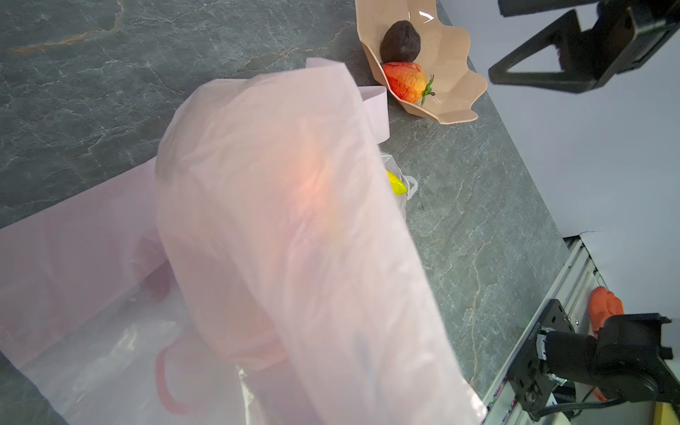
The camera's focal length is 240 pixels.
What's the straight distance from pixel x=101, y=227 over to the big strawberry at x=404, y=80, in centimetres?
About 37.8 centimetres

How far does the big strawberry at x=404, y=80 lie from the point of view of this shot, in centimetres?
About 35.1 centimetres

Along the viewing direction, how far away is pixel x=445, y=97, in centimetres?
About 42.3 centimetres

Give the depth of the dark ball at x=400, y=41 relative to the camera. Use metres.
About 0.366 metres

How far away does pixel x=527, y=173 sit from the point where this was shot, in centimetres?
About 53.3 centimetres

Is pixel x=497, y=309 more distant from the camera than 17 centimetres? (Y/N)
Y

